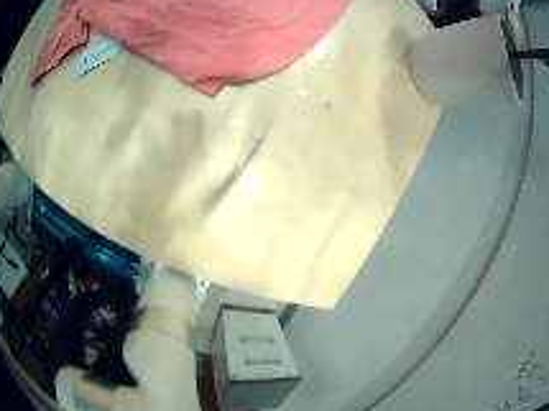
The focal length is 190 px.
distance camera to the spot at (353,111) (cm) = 28.6
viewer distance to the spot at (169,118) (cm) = 23.7
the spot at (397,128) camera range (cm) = 31.3
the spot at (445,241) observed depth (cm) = 53.3
